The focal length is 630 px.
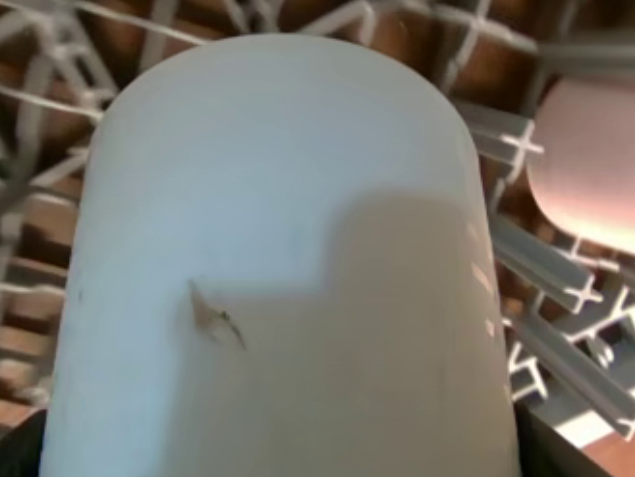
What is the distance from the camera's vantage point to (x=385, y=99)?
0.092 m

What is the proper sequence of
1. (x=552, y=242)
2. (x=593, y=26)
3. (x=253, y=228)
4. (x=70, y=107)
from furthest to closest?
(x=552, y=242) > (x=593, y=26) > (x=70, y=107) > (x=253, y=228)

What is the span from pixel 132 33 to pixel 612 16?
0.190m

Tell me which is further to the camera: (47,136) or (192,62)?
(47,136)

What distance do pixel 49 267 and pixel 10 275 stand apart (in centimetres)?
1.7

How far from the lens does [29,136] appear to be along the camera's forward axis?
23.1 centimetres

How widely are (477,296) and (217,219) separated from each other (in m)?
0.038

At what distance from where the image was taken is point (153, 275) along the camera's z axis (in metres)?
0.078

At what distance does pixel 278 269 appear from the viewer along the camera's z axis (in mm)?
76

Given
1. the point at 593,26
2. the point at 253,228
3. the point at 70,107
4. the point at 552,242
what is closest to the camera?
the point at 253,228

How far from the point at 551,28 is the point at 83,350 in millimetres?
237

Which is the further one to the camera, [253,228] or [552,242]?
[552,242]

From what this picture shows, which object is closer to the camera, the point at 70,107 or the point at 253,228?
the point at 253,228

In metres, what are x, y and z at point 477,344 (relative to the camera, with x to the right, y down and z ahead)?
(0.021, 0.014, 0.086)

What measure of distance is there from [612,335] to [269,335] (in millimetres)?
275

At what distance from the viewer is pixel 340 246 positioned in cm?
7.8

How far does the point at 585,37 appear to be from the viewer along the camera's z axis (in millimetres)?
236

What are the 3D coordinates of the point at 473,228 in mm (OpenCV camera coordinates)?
(23, -1, 95)

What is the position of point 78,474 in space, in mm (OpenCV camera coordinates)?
(-28, 28, 72)

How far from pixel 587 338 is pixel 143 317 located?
266 mm

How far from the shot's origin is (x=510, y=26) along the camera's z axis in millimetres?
257

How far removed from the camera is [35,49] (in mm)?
223

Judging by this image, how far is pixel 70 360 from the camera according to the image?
8.2 cm
